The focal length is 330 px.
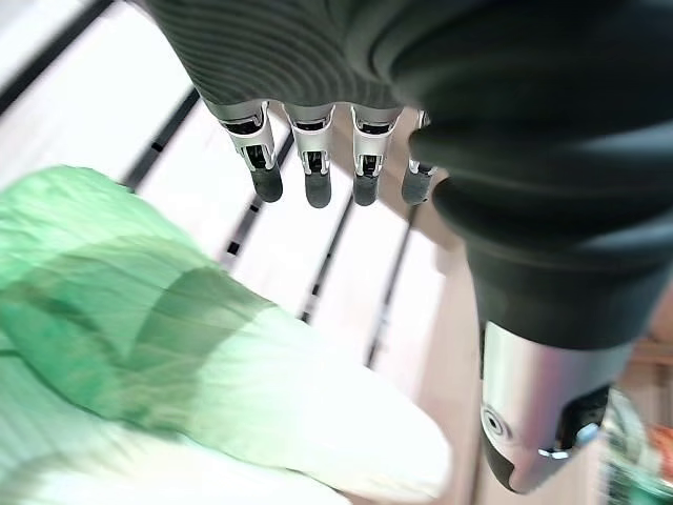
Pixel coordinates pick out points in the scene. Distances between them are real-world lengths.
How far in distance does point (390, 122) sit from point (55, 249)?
0.159m

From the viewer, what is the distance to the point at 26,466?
4.71 inches

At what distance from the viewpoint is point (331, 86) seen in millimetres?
78

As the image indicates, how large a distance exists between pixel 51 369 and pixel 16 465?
0.035 m

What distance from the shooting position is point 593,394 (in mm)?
71

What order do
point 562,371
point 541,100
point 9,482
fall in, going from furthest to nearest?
point 9,482
point 562,371
point 541,100

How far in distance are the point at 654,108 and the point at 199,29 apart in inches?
3.24

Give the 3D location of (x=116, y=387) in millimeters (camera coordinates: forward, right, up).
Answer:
(150, -104, -52)

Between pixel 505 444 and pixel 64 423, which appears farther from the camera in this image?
pixel 64 423

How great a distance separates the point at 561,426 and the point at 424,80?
81 mm

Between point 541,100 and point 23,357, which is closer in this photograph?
point 541,100

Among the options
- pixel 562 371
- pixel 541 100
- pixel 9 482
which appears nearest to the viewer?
pixel 541 100

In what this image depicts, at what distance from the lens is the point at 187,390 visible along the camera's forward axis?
0.175m

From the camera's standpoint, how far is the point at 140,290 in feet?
0.517

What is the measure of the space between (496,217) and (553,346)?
3.0cm

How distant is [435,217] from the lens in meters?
0.466

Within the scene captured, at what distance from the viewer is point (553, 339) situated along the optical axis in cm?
6.6

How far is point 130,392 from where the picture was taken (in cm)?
15.5

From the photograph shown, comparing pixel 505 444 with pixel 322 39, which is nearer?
pixel 322 39

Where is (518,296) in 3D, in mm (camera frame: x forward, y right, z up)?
(67, 35, -5)

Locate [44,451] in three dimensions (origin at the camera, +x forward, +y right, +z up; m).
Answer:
(0.120, -0.111, -0.066)

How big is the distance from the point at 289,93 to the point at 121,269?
0.125 meters

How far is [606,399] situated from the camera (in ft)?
0.245
